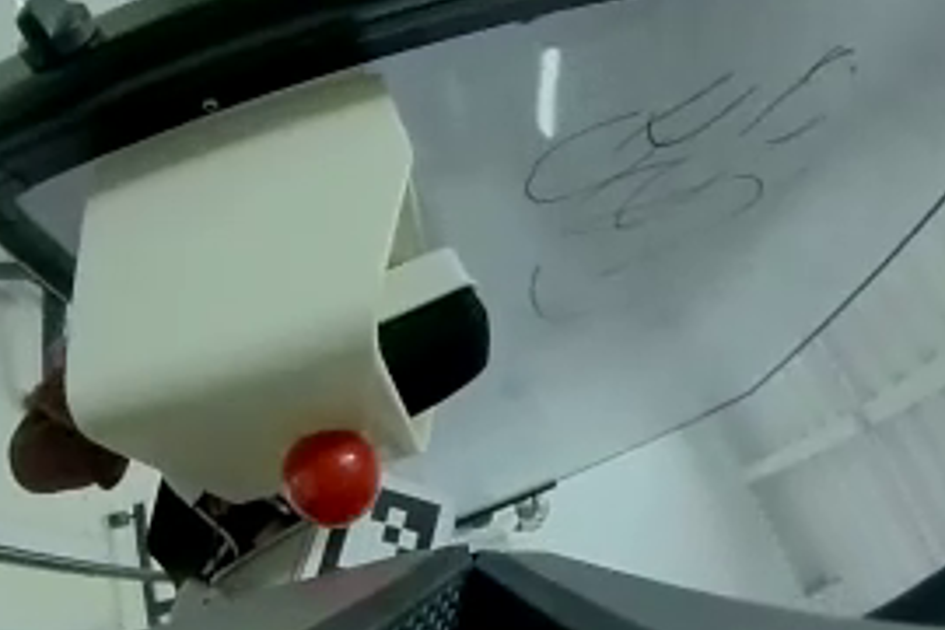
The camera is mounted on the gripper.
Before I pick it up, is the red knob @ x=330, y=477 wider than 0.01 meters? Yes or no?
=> Yes
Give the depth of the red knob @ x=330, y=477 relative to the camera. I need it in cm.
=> 14.9 centimeters
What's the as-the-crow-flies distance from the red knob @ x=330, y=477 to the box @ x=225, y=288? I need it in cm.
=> 6.4 centimeters
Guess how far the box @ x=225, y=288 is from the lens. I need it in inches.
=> 5.0 inches
